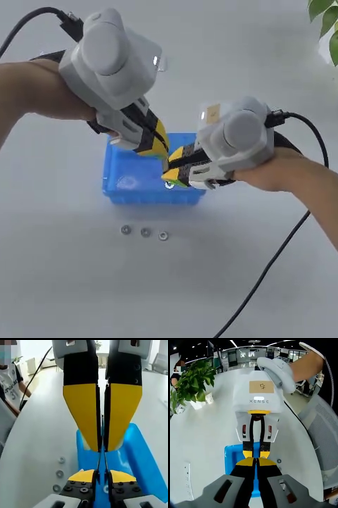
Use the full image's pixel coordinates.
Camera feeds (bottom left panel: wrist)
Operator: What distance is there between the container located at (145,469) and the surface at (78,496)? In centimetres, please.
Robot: 14.8 cm
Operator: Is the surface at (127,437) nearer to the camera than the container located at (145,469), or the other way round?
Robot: The container located at (145,469)
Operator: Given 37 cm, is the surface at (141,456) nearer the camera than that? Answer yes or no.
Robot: Yes
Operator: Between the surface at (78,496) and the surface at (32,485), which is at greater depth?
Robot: The surface at (32,485)
